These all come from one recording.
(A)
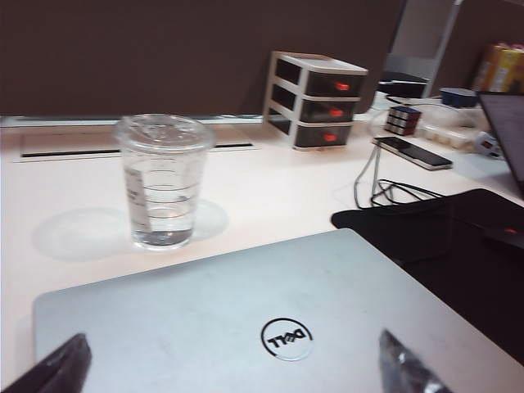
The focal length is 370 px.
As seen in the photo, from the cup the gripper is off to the right.
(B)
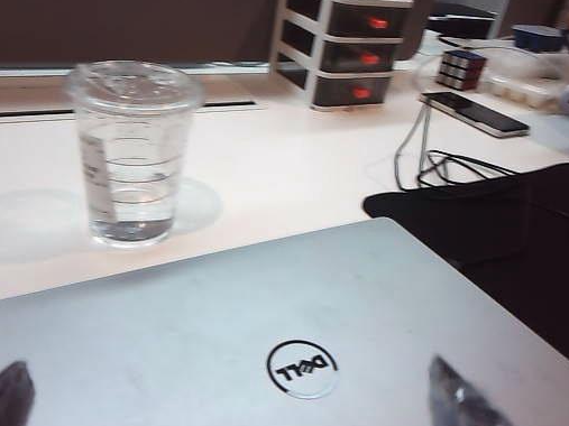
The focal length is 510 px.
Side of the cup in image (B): left.
